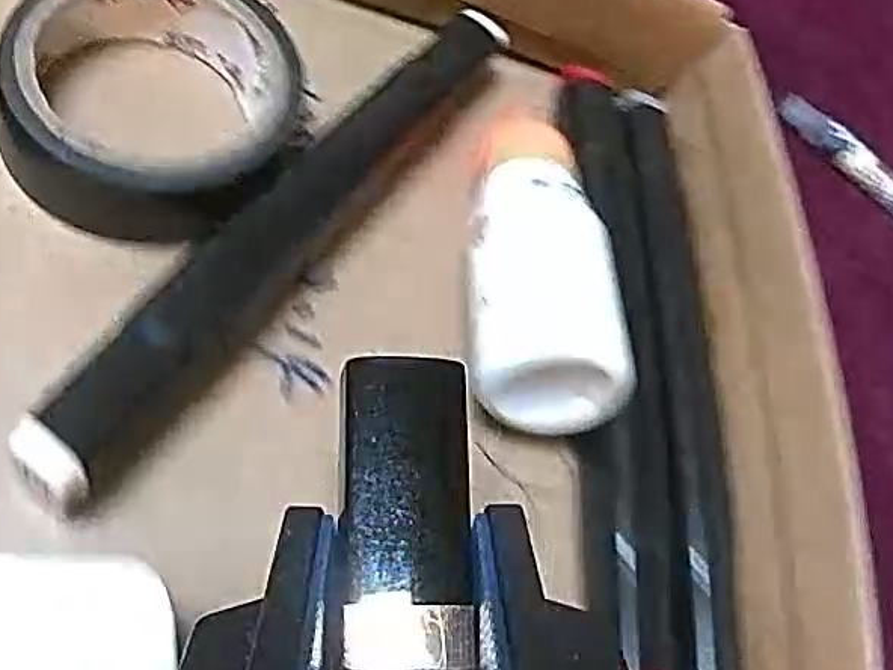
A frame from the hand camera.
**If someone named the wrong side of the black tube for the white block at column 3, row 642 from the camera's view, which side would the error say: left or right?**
right

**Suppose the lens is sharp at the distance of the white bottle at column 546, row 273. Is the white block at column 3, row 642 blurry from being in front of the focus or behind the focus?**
in front of the focus

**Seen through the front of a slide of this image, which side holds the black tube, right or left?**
left

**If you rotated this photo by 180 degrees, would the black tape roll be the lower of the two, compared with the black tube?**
yes

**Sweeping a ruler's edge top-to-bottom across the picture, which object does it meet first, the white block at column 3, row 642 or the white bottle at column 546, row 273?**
the white bottle

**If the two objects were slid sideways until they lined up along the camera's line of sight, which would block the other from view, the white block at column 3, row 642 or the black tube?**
the white block

